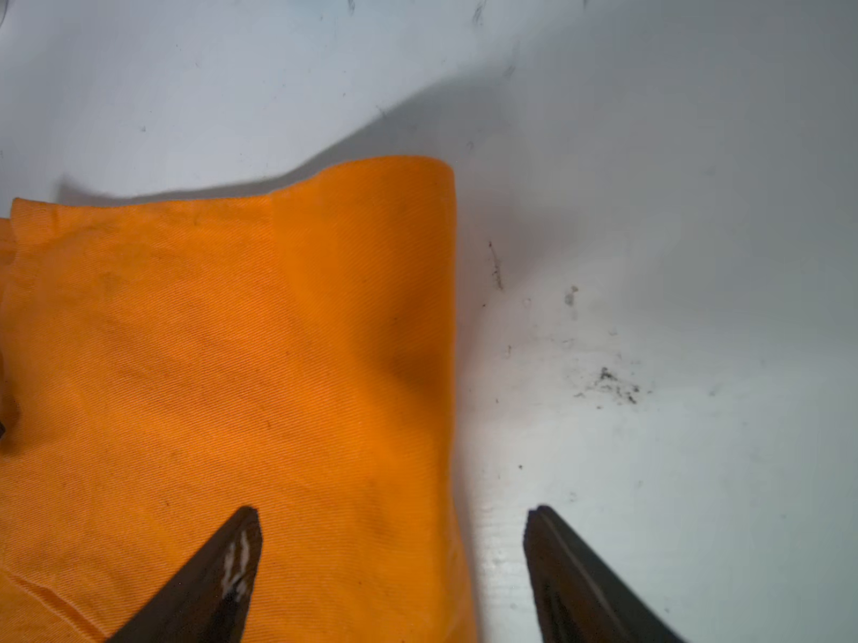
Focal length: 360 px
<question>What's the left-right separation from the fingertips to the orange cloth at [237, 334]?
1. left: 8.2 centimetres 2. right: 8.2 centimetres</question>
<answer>1</answer>
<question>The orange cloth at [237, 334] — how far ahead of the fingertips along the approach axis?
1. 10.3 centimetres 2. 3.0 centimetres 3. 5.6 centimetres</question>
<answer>1</answer>
